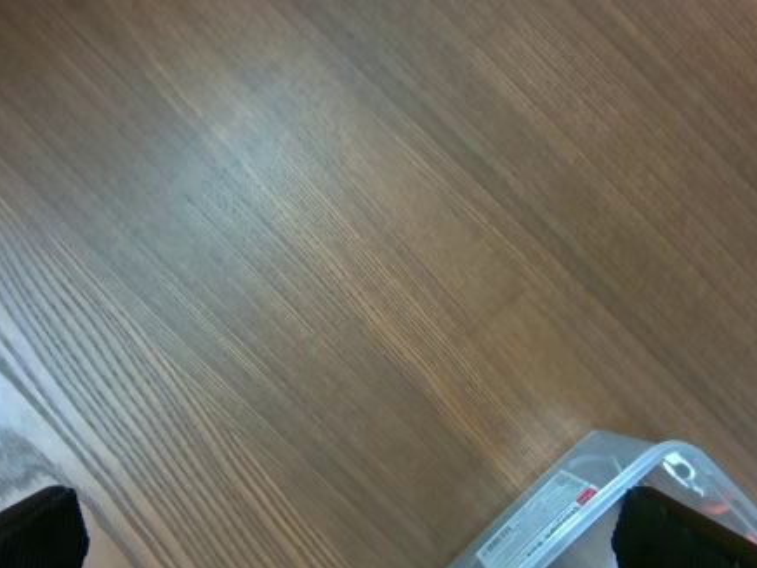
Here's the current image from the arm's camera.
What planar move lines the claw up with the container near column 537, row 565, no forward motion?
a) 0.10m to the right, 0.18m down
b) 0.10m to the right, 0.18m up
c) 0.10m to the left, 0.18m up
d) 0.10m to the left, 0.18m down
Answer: a
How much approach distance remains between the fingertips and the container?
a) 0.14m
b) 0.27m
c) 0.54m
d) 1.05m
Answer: a
